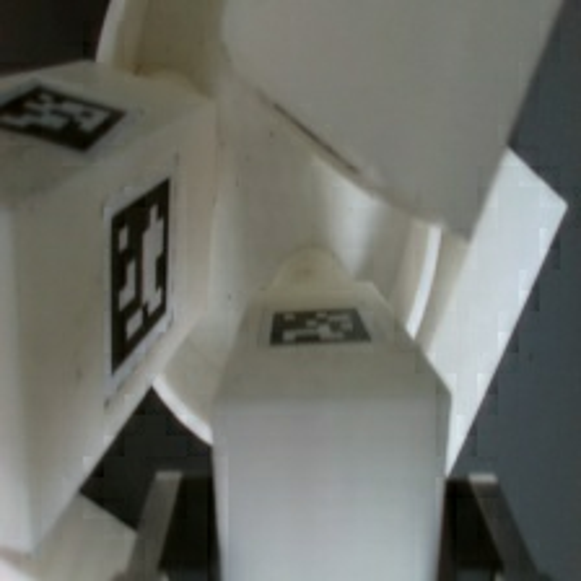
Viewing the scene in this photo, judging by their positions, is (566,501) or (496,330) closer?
(496,330)

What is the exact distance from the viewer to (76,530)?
172 millimetres

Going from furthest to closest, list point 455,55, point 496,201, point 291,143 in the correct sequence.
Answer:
point 291,143 → point 496,201 → point 455,55

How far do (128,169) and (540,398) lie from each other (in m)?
0.16

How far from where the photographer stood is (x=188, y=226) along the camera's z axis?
0.375 ft

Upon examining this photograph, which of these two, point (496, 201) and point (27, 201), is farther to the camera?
point (496, 201)

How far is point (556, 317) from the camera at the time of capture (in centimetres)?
15.7

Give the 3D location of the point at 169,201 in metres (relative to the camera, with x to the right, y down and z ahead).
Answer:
(-0.031, -0.012, 0.103)

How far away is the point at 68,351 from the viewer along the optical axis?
75 millimetres

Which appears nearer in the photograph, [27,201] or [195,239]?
[27,201]

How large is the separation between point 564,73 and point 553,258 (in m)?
0.04

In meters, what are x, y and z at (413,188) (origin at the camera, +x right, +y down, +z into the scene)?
(0.015, -0.007, 0.052)

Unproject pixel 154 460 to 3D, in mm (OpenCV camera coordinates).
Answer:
(-60, 42, 176)

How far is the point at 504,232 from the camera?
121mm

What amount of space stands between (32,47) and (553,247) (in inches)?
7.45

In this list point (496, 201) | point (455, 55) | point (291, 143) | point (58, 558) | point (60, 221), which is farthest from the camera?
point (58, 558)

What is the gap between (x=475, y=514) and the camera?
76mm

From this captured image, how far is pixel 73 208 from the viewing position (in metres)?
0.07

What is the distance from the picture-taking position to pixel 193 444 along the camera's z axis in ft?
0.57

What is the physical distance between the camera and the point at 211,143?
0.398 feet

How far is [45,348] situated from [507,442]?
0.549ft

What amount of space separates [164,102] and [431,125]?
81mm

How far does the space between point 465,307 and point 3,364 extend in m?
0.12
